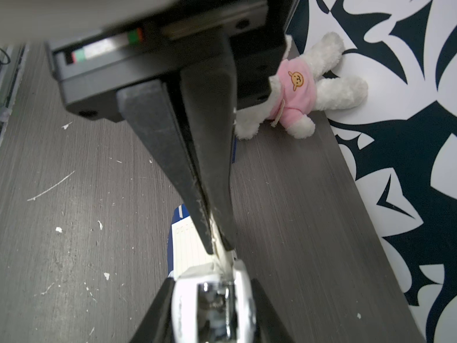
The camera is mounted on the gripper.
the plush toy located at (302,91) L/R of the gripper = Right.
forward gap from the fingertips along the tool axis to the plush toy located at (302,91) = 39 centimetres.
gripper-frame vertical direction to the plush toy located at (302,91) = Up.
